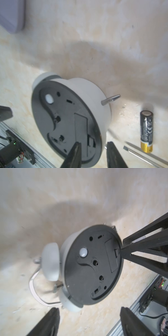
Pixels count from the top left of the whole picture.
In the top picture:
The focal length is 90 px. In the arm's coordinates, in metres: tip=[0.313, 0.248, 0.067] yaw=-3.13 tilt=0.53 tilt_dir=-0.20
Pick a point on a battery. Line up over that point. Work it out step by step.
Battery: pixel (147, 130)
Where the gripper would land: (95, 141)
Error right in the picture ~ 0.045 m
Error up in the picture ~ -0.002 m
Picture right, in the arm's axes = (cos(yaw), sin(yaw)) = (cos(-3.13), sin(-3.13)) = (-1.000, -0.012)
Picture up, in the arm's axes = (-sin(yaw), cos(yaw)) = (0.012, -1.000)
Move = error right * picture right + error up * picture up = 0.045 * (-1.000, -0.012) + (-0.002) * (0.012, -1.000) = (-0.045, 0.001) m
New position = tip + move = (0.313, 0.248) + (-0.045, 0.001) = (0.268, 0.249) m
Distance to move = sqrt((-0.045)**2 + 0.001**2) = 0.045 m
Already lined up (within 0.02 m)? 0.045 >= 0.02, so no
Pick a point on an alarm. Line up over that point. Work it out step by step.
Alarm: pixel (71, 120)
Where the gripper would land: (95, 141)
Error right in the picture ~ -0.030 m
Error up in the picture ~ 0.012 m
Picture right, in the arm's axes = (cos(yaw), sin(yaw)) = (cos(-3.13), sin(-3.13)) = (-1.000, -0.012)
Picture up, in the arm's axes = (-sin(yaw), cos(yaw)) = (0.012, -1.000)
Move = error right * picture right + error up * picture up = -0.030 * (-1.000, -0.012) + 0.012 * (0.012, -1.000) = (0.030, -0.012) m
New position = tip + move = (0.313, 0.248) + (0.030, -0.012) = (0.343, 0.236) m
Distance to move = sqrt(0.030**2 + (-0.012)**2) = 0.032 m
Already lined up (within 0.02 m)? 0.032 >= 0.02, so no
